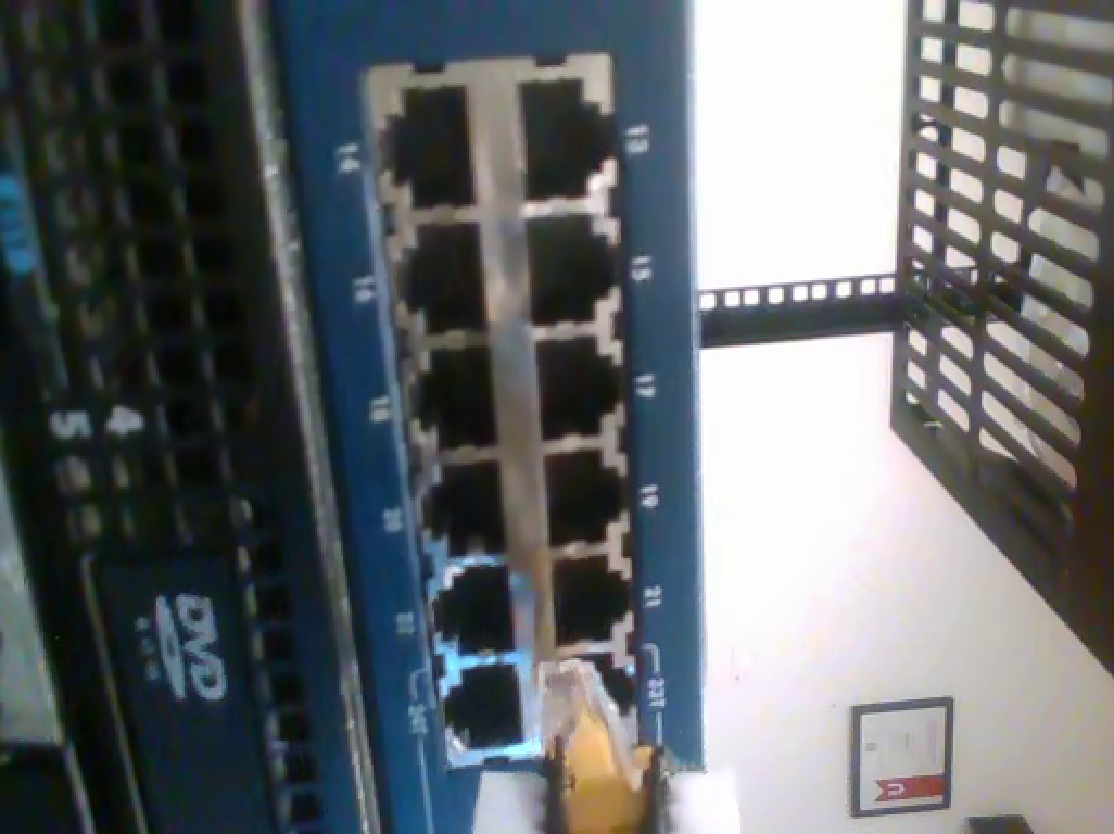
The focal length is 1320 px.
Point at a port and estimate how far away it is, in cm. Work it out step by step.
Pixel: (583, 381)
Endpoints: (576, 339), (583, 432)
Span in the image = √((583 − 576)² + (432 − 339)²) = 93 px
True span ≈ 1.1 cm
Depth = focal length × true span ÷ span in the image = 1320 × 1.1 ÷ 93 = 15.6 cm
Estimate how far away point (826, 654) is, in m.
4.470
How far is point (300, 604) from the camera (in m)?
0.152
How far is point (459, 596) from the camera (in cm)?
16.5
